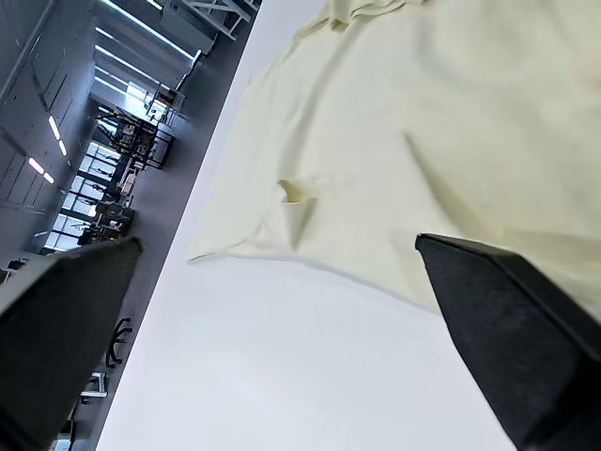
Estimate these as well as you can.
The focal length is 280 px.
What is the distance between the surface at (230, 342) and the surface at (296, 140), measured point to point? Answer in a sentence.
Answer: The actual distance between the surface at (230, 342) and the surface at (296, 140) is close to 8.9 in.
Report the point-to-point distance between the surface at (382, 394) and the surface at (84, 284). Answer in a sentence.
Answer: Going straight from the surface at (382, 394) to the surface at (84, 284) covers 5.8 in.
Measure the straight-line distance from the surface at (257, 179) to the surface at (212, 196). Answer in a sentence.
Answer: The surface at (257, 179) and the surface at (212, 196) are 5.4 in apart.
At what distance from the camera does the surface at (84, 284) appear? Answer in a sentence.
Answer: The distance between the lens and the surface at (84, 284) is 2.8 in.
